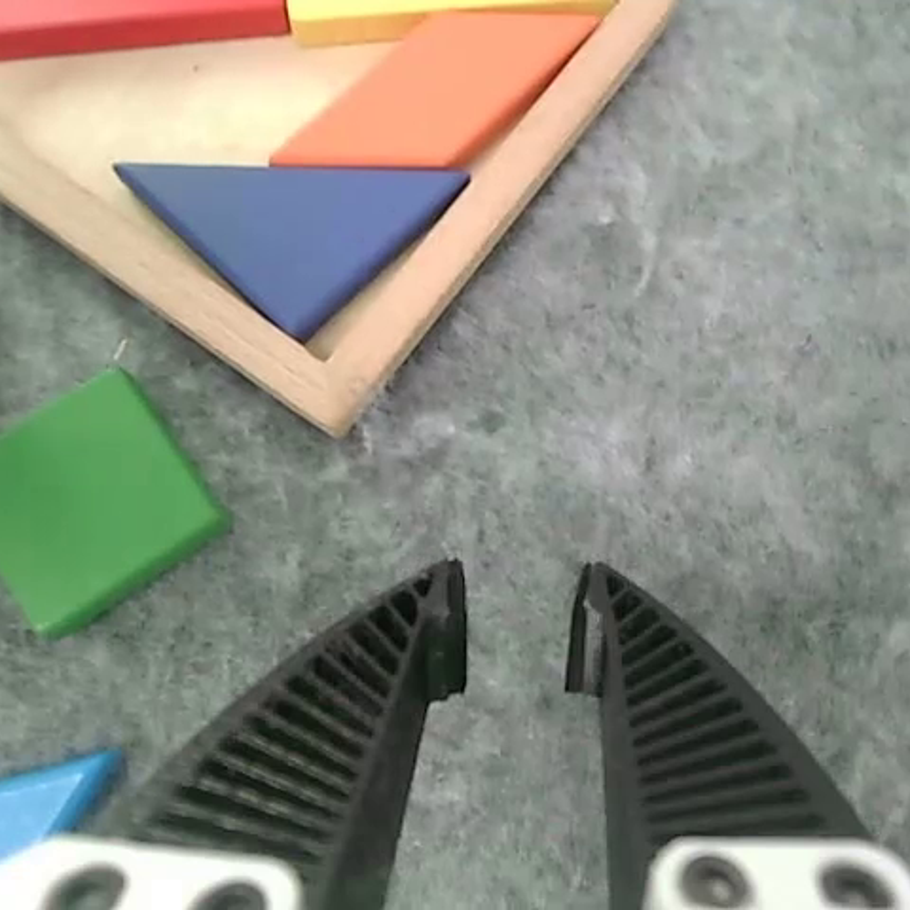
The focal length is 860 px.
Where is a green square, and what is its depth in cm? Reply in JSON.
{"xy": [84, 501], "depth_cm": 15.6}
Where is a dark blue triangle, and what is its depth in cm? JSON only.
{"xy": [298, 237], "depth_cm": 16.7}
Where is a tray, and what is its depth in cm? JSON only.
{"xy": [36, 131], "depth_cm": 17.4}
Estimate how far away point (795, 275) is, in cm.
18.2
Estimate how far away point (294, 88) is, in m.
0.179
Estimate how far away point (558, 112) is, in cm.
17.6
